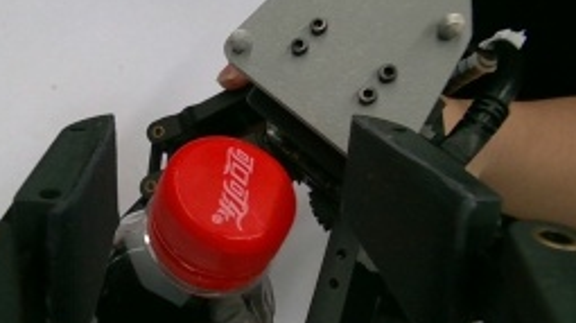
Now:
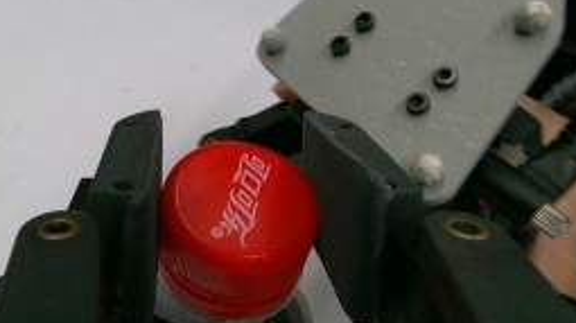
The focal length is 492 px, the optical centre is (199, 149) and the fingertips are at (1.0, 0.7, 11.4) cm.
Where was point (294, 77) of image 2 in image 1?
[261, 73]
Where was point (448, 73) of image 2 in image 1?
[390, 70]
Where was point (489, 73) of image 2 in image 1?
[420, 70]
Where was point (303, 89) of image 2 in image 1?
[270, 83]
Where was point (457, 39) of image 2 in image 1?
[394, 42]
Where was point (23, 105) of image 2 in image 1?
out of view
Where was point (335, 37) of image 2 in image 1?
[294, 39]
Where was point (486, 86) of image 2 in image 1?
[419, 81]
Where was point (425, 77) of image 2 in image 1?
[372, 74]
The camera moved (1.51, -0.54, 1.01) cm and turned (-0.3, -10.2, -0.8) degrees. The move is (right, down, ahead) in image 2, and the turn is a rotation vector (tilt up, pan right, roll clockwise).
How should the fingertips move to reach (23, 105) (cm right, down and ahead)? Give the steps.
Match in image 1: out of view, so can't triangulate
Depth by eye ≈ 34.5 cm
Right of the camera = (x - centre x) × depth / focal length = (23 - 199) × 34.5 / 492 = -12.3 cm
Down from the camera = (y - centre y) × depth / focal length = (105 - 149) × 34.5 / 492 = -3.1 cm
Offset = (right, down, depth) - fingertips = (-12.3, -3.1, 34.5) - (1.0, 0.7, 11.4) = (-13.3, -3.8, 23.1) cm
Between the fingers? no
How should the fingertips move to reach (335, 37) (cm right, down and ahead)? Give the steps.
Match in image 1: (294, 39)
Lens distortion: small
With the camera's turn undone = (294, 39) rotated by (0.3, 10.2, 0.8) degrees = (391, 32)
Parallax in x = 391 - 335 = 56 px
Pixels from centre = 391 - 199 = 192 px
Depth = (focal length × move right - pixels from centre × move ahead) / parallax = (492 × 1.51 - 192 × 1.01) / 56 = (742.92 - 193.92) / 56 = 549 / 56 = 9.8 cm
Right of the camera = (x - centre x) × depth / focal length = (335 - 199) × 9.8 / 492 = 2.7 cm
Down from the camera = (y - centre y) × depth / focal length = (37 - 149) × 9.8 / 492 = -2.2 cm
Offset = (right, down, depth) - fingertips = (2.7, -2.2, 9.8) - (1.0, 0.7, 11.4) = (1.7, -2.9, -1.6) cm
Between the fingers? no
